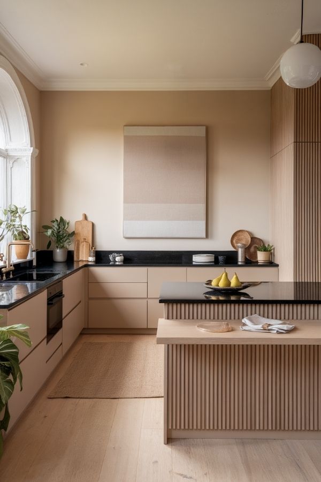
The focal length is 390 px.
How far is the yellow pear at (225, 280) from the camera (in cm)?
257.0
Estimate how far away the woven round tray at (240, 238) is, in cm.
495.3
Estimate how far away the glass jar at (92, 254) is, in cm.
484.0
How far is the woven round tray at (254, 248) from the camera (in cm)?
493.8
